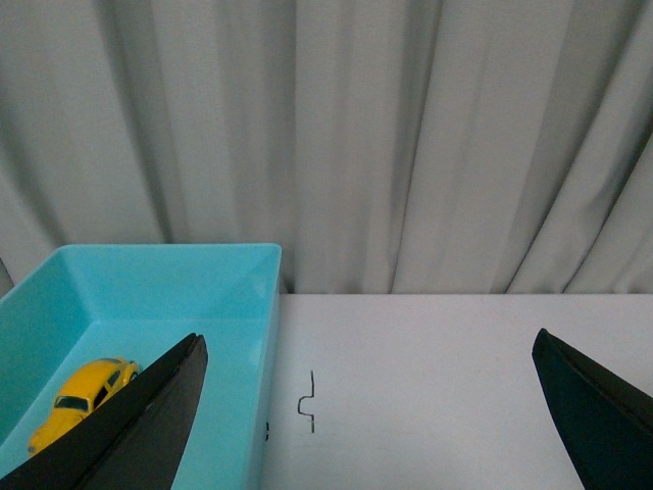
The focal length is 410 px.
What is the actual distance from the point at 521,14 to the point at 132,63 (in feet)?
1.161

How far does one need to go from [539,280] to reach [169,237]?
47.5 centimetres

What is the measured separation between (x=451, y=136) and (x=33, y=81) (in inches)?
15.96

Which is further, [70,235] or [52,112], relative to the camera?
[70,235]

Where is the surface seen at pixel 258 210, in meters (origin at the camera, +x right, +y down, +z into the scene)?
(-0.076, -0.045, 0.462)

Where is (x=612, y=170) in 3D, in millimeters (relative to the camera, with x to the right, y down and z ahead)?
(319, -89, 449)

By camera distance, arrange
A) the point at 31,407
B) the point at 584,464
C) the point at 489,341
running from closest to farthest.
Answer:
the point at 584,464, the point at 31,407, the point at 489,341

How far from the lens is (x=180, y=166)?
0.422 m

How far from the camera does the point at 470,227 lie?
0.473 m

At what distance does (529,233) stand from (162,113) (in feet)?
1.437

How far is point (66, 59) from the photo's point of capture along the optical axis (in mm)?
359

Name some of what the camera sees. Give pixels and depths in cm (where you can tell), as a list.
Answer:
- yellow beetle toy (85,392): 34.5 cm
- turquoise box (205,296)

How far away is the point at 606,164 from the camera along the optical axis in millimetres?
437

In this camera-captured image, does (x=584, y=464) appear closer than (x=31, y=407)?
Yes

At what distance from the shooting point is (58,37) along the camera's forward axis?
13.73 inches

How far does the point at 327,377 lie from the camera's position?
16.57 inches

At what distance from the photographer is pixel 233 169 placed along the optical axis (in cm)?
42.4

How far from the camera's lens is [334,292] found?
53.7 centimetres
